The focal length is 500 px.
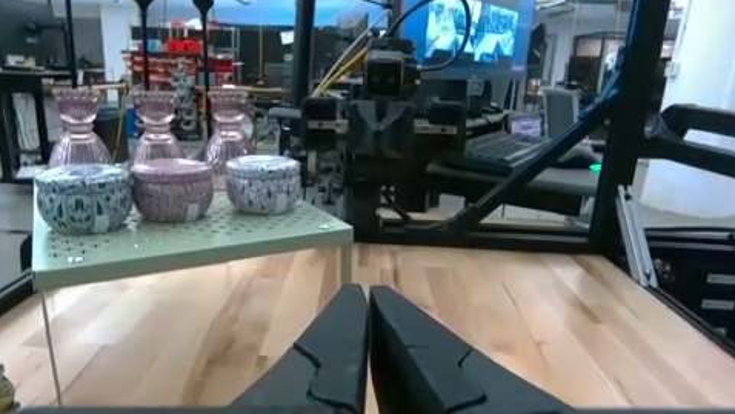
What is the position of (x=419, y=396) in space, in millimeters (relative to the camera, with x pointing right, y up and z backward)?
(7, -26, -70)

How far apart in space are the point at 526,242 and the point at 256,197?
437 mm

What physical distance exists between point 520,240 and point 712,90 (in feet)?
9.92

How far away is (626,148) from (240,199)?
1.818 ft

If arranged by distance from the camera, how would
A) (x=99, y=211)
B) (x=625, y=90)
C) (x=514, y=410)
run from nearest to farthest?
(x=514, y=410) → (x=99, y=211) → (x=625, y=90)

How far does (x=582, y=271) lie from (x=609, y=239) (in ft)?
0.39

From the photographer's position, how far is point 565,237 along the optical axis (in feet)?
2.44

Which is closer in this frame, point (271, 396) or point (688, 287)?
point (271, 396)

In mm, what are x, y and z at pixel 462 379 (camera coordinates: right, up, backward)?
(12, -23, -66)

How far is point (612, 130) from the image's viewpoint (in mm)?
712

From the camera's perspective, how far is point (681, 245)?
0.73 metres

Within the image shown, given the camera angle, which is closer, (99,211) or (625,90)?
(99,211)

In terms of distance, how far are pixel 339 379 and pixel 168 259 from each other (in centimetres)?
27.3

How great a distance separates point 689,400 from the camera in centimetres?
41.5

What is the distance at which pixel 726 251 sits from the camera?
724mm

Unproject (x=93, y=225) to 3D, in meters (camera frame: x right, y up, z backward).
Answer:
(-0.203, -0.014, -0.350)

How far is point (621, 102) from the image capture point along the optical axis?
0.70 metres

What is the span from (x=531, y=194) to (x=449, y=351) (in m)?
0.82

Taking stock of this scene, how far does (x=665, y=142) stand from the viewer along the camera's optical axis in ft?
2.43

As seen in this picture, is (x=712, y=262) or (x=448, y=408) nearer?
(x=448, y=408)

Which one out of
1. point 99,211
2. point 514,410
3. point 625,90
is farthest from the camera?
point 625,90

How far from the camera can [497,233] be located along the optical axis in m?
0.73

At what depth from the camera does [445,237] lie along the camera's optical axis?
0.71m
